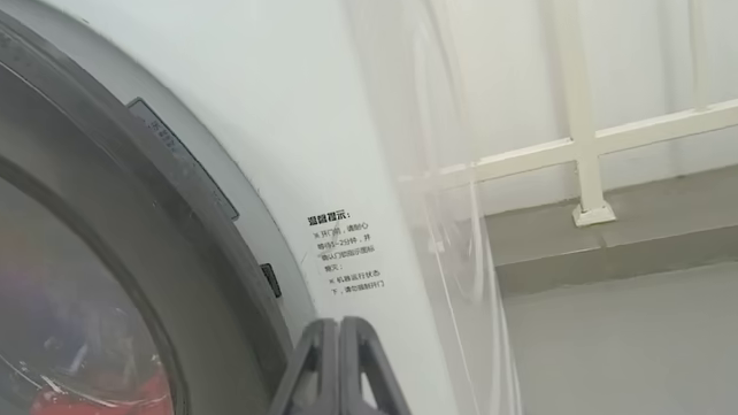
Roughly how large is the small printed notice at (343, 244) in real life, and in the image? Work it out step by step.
Actual span ≈ 4.6 cm
Edges: (335, 210), (356, 292)
Span in pixels = √((356 - 335)² + (292 - 210)²) = 85 px
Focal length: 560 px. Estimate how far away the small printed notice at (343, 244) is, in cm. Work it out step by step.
Distance from the camera = focal length × actual span / span in pixels = 560 × 4.6 / 85 = 30.3 cm
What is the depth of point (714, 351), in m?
0.839
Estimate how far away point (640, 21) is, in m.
1.061
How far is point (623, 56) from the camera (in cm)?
109.7
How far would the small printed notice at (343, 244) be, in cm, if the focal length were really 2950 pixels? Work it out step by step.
Distance from the camera = focal length × actual span / span in pixels = 2950 × 4.6 / 85 = 159.6 cm
